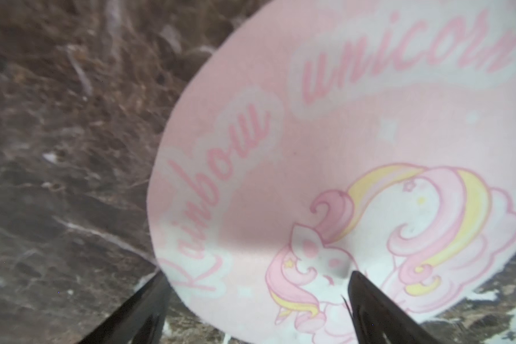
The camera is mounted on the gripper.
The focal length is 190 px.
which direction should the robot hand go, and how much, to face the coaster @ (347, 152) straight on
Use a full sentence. The gripper is lined up with the coaster once it moves 3.2 cm to the right and 6.2 cm up.
